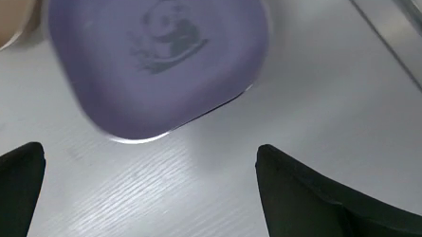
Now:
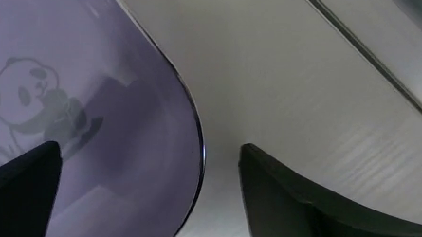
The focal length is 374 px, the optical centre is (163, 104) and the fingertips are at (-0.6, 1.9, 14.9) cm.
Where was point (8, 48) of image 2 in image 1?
out of view
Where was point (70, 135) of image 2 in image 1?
[187, 46]
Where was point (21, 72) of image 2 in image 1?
[167, 7]
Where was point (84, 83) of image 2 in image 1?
[204, 18]
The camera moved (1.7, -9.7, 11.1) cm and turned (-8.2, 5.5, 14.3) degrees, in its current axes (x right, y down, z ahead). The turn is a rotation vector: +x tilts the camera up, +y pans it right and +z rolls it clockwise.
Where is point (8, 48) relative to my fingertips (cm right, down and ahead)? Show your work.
Match in image 1: out of view, so can't triangulate
Depth ≈ 16.2 cm
Right of the camera = (x − centre x) × depth / focal length = (8 − 163) × 16.2 / 374 = -6.7 cm
Down from the camera = (y − centre y) × depth / focal length = (48 − 104) × 16.2 / 374 = -2.4 cm
Offset = (right, down, depth) − fingertips = (-6.7, -2.4, 16.2) − (-0.6, 1.9, 14.9) = (-6.1, -4.3, 1.3) cm
Between the fingers? no
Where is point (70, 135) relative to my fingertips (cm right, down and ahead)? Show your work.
Match in image 1: (187, 46)
Lens distortion: small
With the camera's turn undone = (187, 46) rotated by (8.2, -5.5, -14.3) degrees = (129, -10)
Shift in y = -10 − 135 = -145 px
Pixels from centre = -10 − 104 = -114 px
Depth = (focal length × move down − pixels from centre × move ahead) / shift = (374 × (-9.7) − (-114) × 11.1) / (-145) = (-3627.8 − (-1265.4)) / (-145) = -2362.4 / (-145) = 16.3 cm
Right of the camera = (x − centre x) × depth / focal length = (70 − 163) × 16.3 / 374 = -4.1 cm
Down from the camera = (y − centre y) × depth / focal length = (135 − 104) × 16.3 / 374 = 1.4 cm
Offset = (right, down, depth) − fingertips = (-4.1, 1.4, 16.3) − (-0.6, 1.9, 14.9) = (-3.5, -0.5, 1.4) cm
Between the fingers? maybe
